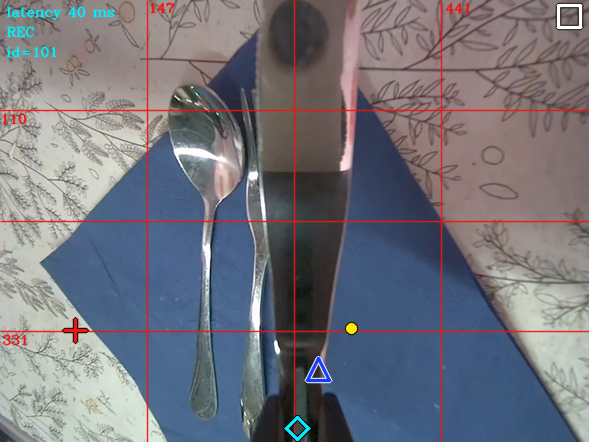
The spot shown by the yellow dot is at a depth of 0.152 meters.
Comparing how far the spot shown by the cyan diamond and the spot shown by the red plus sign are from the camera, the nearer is the spot shown by the cyan diamond.
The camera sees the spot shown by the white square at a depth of 0.099 meters.
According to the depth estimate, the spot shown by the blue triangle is 0.084 meters from the camera.
